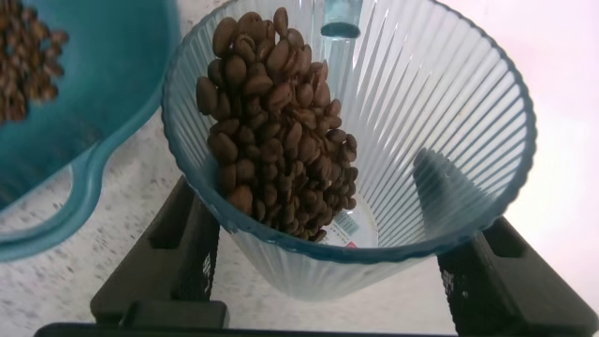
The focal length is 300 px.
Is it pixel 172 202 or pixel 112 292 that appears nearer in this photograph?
pixel 112 292

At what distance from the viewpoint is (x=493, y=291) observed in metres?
0.07

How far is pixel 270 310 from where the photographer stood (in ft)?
0.92

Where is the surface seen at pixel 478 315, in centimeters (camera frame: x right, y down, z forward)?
(4.9, 3.8, 8.1)

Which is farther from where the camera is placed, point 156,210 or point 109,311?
point 156,210

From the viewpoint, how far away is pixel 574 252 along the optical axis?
460 millimetres

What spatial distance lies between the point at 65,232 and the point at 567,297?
0.516 ft

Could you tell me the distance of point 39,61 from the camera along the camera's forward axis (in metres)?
0.16

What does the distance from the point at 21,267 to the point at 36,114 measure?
8.5cm

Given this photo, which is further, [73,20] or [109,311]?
[73,20]

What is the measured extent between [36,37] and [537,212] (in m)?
0.58

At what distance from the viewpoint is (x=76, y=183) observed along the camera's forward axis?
0.12 metres

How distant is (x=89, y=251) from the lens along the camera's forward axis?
188 millimetres

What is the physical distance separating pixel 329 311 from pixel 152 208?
8.91 inches

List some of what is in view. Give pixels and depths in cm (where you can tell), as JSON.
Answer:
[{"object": "basin", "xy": [103, 140], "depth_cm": 12.4}, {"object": "cup", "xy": [440, 131]}]

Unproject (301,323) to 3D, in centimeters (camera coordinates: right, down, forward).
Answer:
(0.5, 15.4, 30.9)

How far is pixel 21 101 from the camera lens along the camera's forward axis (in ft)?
0.52

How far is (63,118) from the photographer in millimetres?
162
